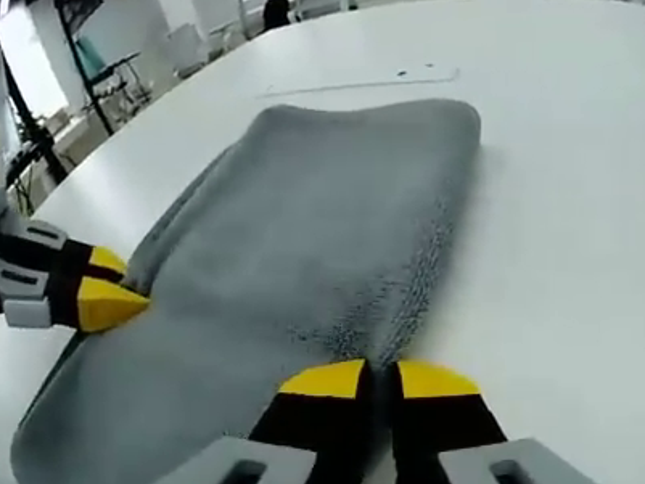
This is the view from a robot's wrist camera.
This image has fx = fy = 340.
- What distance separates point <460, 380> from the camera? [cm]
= 9.0
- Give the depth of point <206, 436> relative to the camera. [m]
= 0.118
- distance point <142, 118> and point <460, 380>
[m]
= 0.789
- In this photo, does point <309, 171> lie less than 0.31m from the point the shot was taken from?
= Yes
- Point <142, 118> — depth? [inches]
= 25.9
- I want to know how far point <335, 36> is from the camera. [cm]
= 58.8
